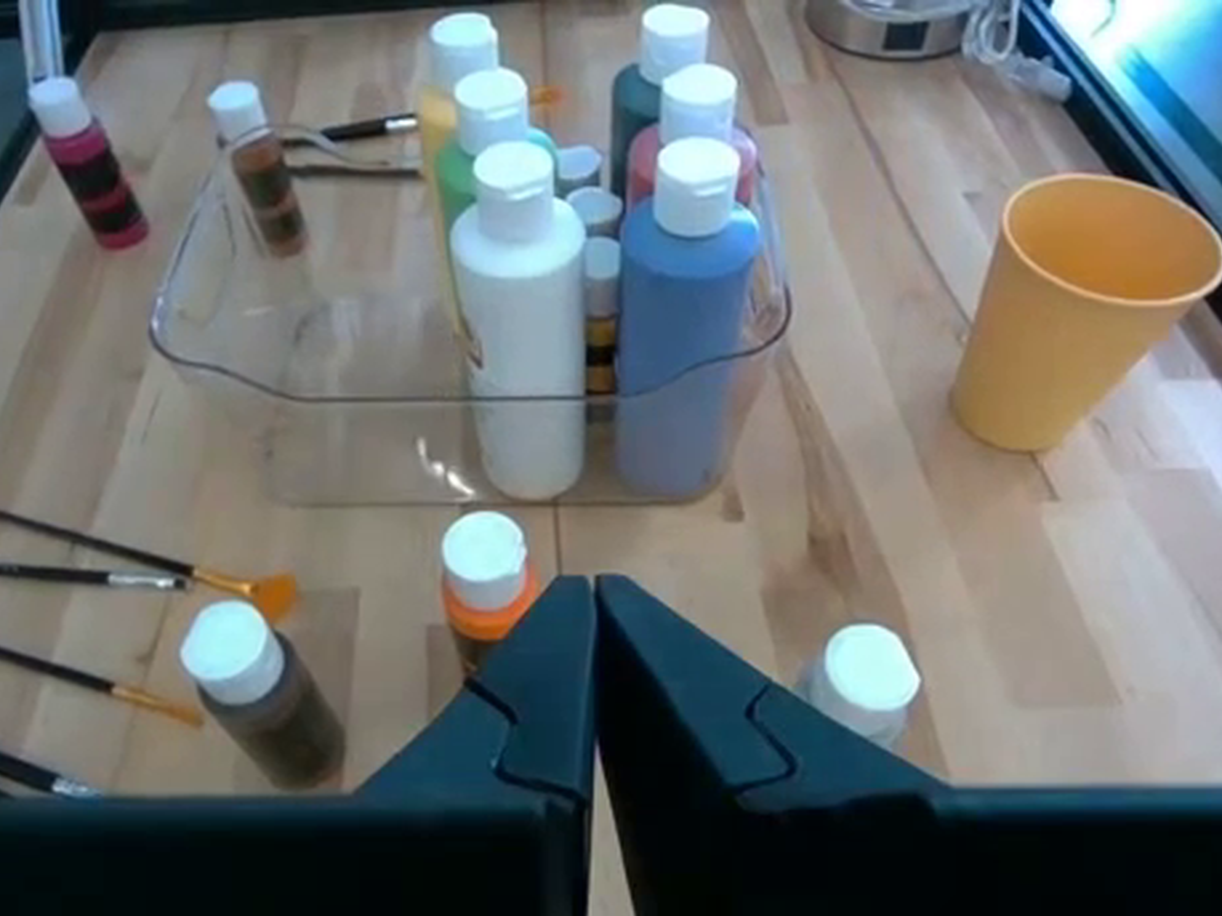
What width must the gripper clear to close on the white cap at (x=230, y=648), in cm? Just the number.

3.2

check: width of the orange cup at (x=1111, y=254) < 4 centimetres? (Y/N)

N.

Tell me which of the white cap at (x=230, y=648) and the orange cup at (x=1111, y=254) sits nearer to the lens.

white cap

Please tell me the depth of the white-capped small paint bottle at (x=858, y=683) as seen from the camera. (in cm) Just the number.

24.4

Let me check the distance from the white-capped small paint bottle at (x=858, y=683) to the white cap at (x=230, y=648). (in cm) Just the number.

18.6

